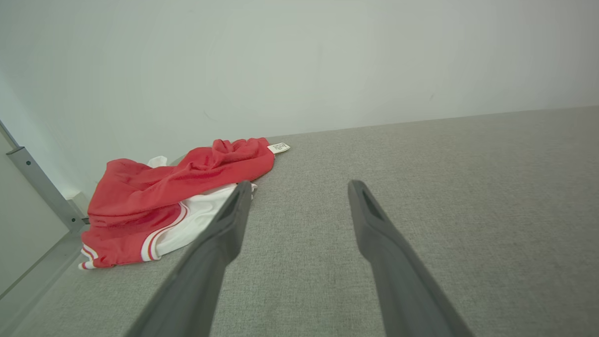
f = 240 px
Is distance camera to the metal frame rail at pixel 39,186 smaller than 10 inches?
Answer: No
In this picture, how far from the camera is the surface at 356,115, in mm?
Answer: 639 millimeters
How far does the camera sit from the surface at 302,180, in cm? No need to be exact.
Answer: 32 centimeters
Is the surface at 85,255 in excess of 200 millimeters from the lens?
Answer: Yes
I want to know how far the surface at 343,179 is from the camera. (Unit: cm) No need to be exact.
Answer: 31 centimeters
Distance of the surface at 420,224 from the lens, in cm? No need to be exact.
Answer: 23 centimeters
